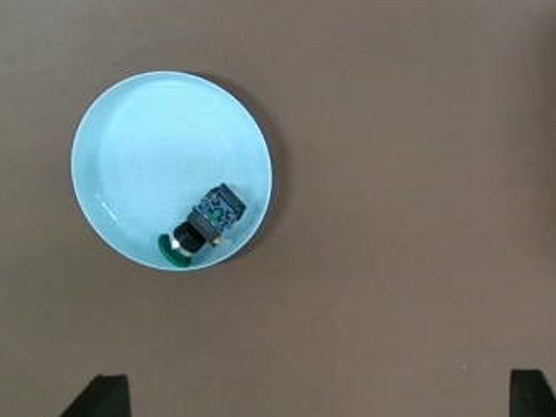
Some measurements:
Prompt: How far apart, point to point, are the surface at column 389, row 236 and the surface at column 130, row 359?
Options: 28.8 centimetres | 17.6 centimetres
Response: 28.8 centimetres

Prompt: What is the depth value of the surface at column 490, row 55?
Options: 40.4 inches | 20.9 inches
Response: 20.9 inches

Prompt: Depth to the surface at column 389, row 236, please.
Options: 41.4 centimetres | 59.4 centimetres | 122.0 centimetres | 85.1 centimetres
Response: 59.4 centimetres

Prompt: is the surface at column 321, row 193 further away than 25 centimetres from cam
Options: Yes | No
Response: Yes

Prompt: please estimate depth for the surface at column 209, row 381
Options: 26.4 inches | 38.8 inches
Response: 26.4 inches

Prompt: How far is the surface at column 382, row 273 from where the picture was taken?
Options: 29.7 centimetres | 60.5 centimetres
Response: 60.5 centimetres

